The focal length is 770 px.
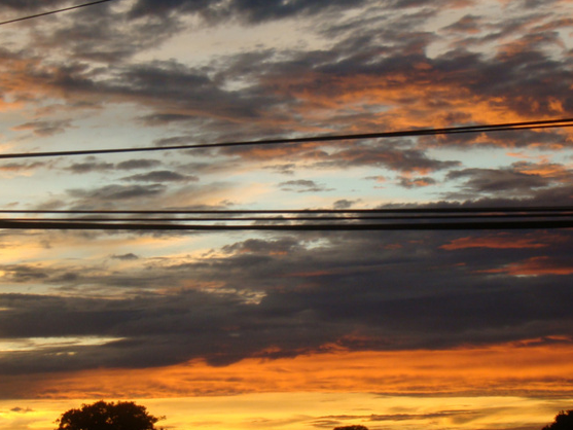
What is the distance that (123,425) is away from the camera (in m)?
59.0

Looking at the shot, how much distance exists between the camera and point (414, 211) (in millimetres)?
10747

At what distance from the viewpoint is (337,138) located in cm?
1178

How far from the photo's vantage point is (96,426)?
192 feet

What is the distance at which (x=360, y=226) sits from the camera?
10.0 metres
